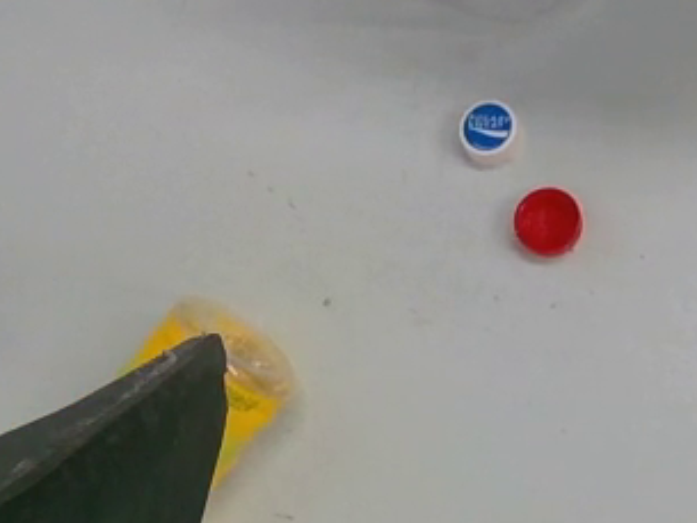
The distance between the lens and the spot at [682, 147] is 16.0 in.
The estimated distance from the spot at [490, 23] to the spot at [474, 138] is 2.8 in.
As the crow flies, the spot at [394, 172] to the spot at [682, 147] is 5.7 in.
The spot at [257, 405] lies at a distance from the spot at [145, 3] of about 10.6 in.
